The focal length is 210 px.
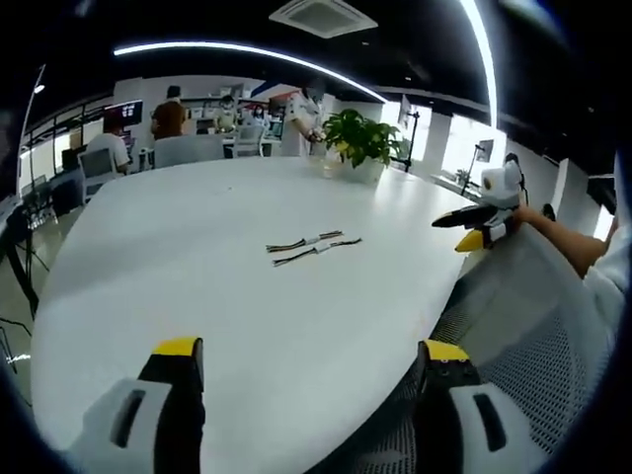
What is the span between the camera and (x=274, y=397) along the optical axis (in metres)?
0.135

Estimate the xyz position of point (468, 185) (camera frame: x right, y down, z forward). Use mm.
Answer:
(2702, -1059, 2797)

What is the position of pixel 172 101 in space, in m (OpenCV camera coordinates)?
(-1.570, -1.604, 1.485)

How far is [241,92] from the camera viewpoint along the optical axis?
4214 millimetres

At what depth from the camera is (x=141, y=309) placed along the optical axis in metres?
0.172

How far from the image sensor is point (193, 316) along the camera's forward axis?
0.189m

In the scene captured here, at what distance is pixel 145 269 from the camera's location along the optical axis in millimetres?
228

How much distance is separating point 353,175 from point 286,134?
1179mm

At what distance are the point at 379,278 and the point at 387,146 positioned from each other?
2.349 ft

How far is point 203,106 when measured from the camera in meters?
3.742

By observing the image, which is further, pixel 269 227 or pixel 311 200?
pixel 311 200

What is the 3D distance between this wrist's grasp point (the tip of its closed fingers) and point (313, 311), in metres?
0.107

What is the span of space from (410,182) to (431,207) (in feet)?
2.089

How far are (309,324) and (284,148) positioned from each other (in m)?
1.880

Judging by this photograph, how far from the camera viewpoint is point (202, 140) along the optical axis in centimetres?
103.3

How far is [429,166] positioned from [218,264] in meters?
5.674

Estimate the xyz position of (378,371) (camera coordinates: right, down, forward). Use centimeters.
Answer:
(6.2, 12.1, 16.7)

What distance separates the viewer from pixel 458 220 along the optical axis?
1.001 feet

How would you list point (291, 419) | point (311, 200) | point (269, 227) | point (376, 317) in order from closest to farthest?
point (291, 419)
point (376, 317)
point (269, 227)
point (311, 200)

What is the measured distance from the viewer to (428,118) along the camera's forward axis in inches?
164.77

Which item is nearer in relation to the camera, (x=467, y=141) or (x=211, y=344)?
(x=211, y=344)

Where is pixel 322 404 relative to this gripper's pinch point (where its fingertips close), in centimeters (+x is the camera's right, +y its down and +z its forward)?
(1.0, 8.0, 1.1)

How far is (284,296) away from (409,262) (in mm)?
241

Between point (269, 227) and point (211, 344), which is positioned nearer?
point (211, 344)

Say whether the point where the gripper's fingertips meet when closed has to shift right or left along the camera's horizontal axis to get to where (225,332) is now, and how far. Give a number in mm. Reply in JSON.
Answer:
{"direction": "left", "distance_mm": 86}

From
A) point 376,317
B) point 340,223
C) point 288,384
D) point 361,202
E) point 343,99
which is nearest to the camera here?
point 288,384

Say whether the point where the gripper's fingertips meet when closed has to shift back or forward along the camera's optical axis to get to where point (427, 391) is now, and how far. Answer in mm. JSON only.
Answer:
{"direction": "back", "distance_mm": 64}
